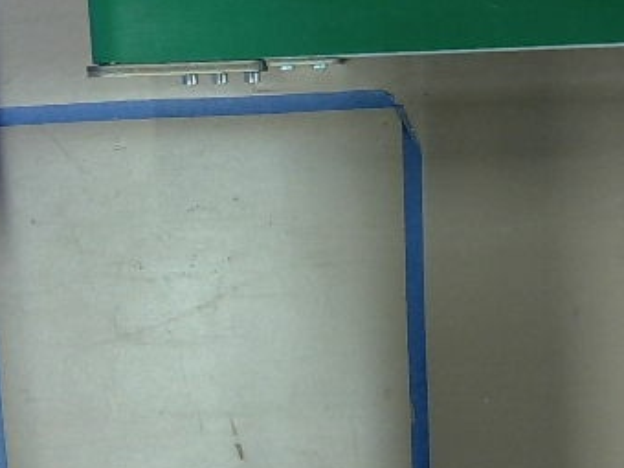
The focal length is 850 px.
> Depth of the spot at (162,353) from the viewer? In centimetres, please.
47.8 cm
> Is the separation between the spot at (145,155) and the camera under 64 cm? Yes or no?
Yes
> What depth does the camera see the spot at (230,68) at? In centimetres, please.
38.4 cm
> Estimate depth: the spot at (591,78). In centimetres, please.
44.3 cm
